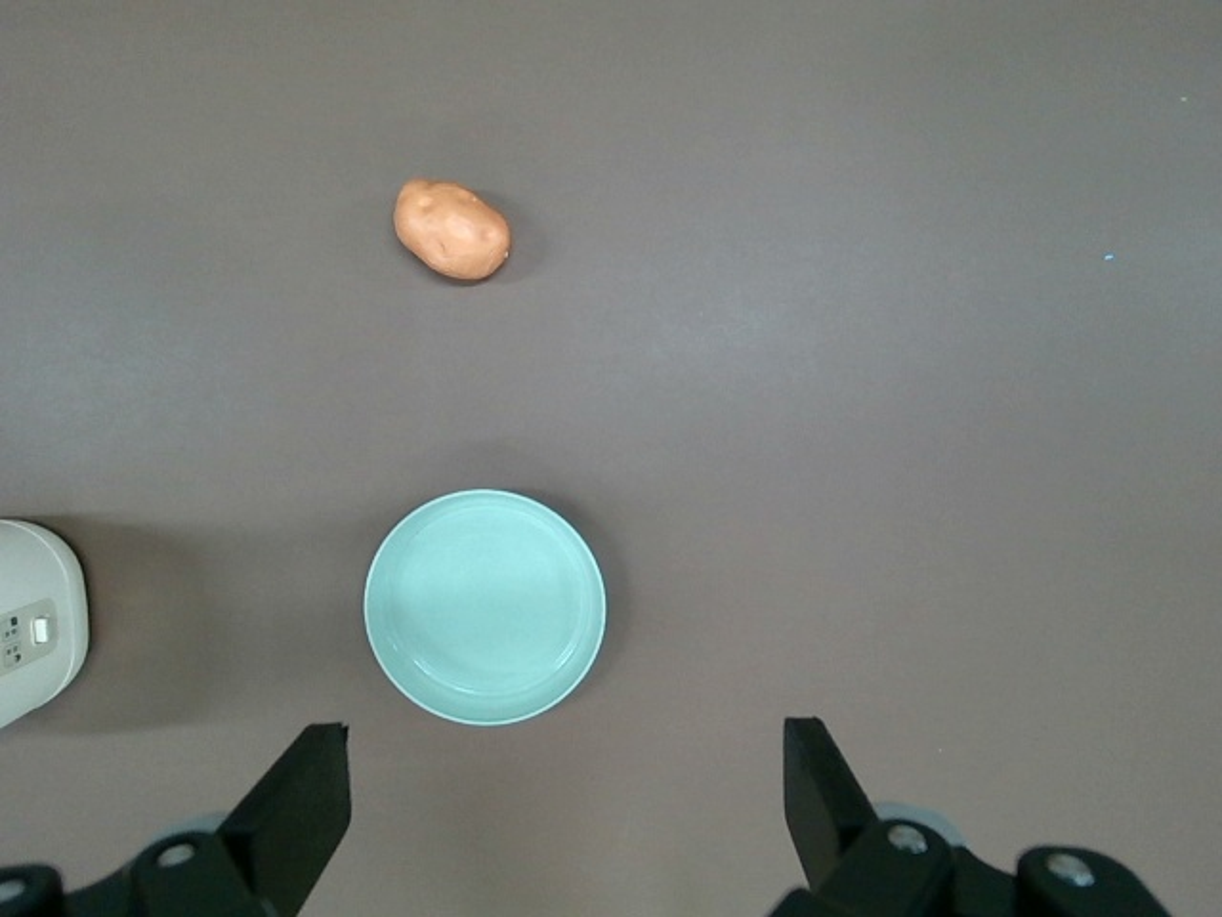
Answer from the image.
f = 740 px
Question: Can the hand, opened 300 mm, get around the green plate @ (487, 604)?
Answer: yep

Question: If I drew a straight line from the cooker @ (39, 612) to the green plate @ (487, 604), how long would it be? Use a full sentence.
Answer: From the cooker @ (39, 612) to the green plate @ (487, 604) it is 337 mm.

